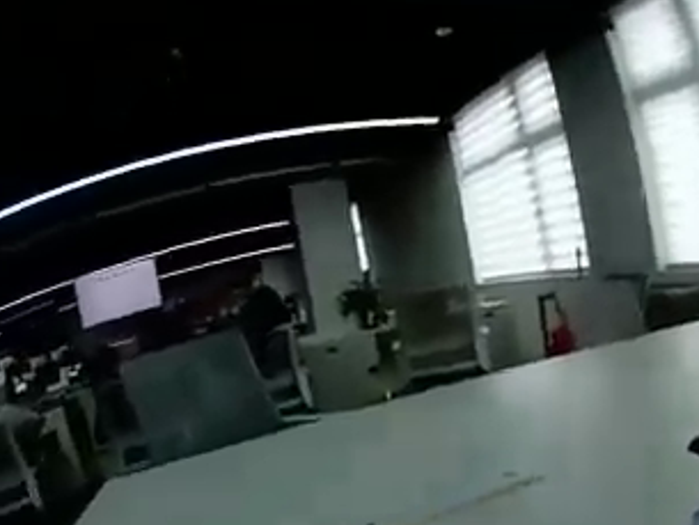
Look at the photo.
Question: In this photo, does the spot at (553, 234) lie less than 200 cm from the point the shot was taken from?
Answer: No

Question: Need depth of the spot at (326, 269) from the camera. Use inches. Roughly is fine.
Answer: 227 in

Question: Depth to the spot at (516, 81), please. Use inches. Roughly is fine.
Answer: 150 in

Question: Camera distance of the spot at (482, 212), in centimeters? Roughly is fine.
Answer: 465 cm

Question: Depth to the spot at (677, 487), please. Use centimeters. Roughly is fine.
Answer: 40 cm

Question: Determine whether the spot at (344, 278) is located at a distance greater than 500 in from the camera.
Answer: No

